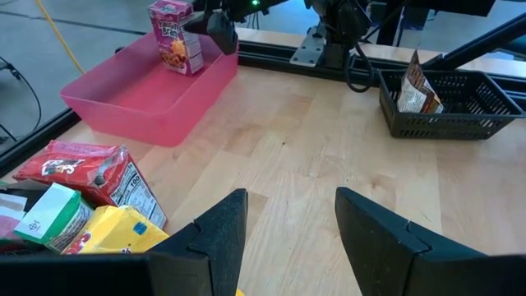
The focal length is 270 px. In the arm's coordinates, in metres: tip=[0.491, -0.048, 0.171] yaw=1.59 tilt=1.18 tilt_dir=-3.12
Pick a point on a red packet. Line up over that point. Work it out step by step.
Red packet: at (82, 168)
Where the gripper would land: below the image
Offset right in the image: about -0.143 m
Offset up in the image: about 0.064 m
Image right, in the arm's axes = (cos(yaw), sin(yaw)) = (cos(1.59), sin(1.59)) = (-0.019, 1.000)
Image up, in the arm's axes = (-sin(yaw), cos(yaw)) = (-1.000, -0.019)
Move = offset right * image right + offset up * image up = -0.143 * (-0.019, 1.000) + 0.064 * (-1.000, -0.019) = (-0.061, -0.144) m
Target = tip + move = (0.491, -0.048) + (-0.061, -0.144) = (0.430, -0.192) m
Length of the move = sqrt((-0.061)^2 + (-0.144)^2) = 0.156 m
Lined up to begin with (within 0.02 m)? 0.156 >= 0.02, so no
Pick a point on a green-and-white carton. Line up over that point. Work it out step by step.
Green-and-white carton: at (49, 215)
Where the gripper would land: below the image
Offset right in the image: about -0.141 m
Offset up in the image: about 0.023 m
Image right, in the arm's axes = (cos(yaw), sin(yaw)) = (cos(1.59), sin(1.59)) = (-0.019, 1.000)
Image up, in the arm's axes = (-sin(yaw), cos(yaw)) = (-1.000, -0.019)
Move = offset right * image right + offset up * image up = -0.141 * (-0.019, 1.000) + 0.023 * (-1.000, -0.019) = (-0.020, -0.141) m
Target = tip + move = (0.491, -0.048) + (-0.020, -0.141) = (0.471, -0.189) m
Length of the move = sqrt((-0.020)^2 + (-0.141)^2) = 0.142 m
Lined up to begin with (within 0.02 m)? 0.142 >= 0.02, so no
